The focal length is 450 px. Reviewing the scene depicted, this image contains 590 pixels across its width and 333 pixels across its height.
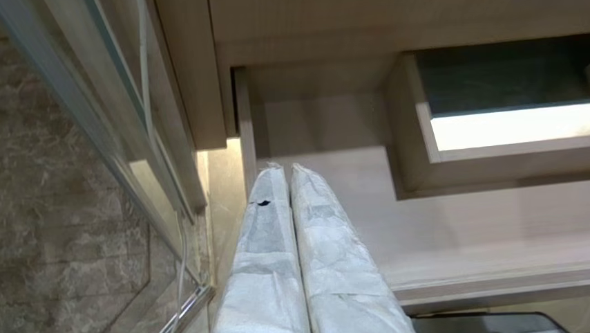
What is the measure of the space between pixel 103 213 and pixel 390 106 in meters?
0.64

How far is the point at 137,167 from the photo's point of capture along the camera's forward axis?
0.44m

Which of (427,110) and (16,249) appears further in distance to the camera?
(16,249)

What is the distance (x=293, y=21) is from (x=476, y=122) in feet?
1.44

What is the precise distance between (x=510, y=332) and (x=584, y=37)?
1.756 feet

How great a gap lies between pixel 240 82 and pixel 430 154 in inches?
11.84

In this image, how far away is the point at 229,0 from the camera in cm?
52.0

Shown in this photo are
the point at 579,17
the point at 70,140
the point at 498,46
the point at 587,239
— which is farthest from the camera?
the point at 70,140

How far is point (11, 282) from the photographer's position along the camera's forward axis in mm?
852

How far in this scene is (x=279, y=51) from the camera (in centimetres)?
62.3

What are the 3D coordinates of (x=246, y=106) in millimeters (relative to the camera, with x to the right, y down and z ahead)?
(-76, -91, 684)

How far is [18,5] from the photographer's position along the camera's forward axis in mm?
218

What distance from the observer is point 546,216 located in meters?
0.77

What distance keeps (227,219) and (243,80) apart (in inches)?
15.13

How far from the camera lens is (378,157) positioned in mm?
784

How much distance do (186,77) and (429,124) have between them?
14.08 inches

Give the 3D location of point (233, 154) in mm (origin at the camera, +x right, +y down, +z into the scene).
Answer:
(-147, -28, 1042)

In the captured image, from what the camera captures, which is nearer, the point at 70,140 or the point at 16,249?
the point at 16,249

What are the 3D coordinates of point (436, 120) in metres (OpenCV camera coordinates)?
(0.250, -0.081, 0.838)

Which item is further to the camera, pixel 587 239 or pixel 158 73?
pixel 587 239

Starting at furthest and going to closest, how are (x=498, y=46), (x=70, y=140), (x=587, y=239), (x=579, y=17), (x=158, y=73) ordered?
(x=70, y=140) > (x=498, y=46) > (x=587, y=239) > (x=579, y=17) > (x=158, y=73)

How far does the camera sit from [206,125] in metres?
0.76

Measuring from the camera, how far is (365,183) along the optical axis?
763mm
